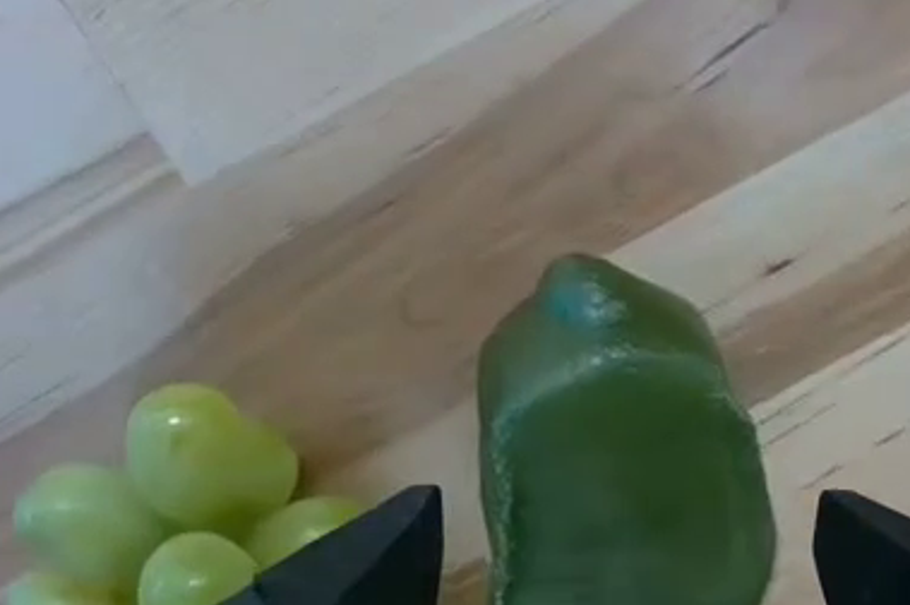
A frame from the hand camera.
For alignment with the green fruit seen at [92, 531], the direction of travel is left.
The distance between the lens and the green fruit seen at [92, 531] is 4.6 in.
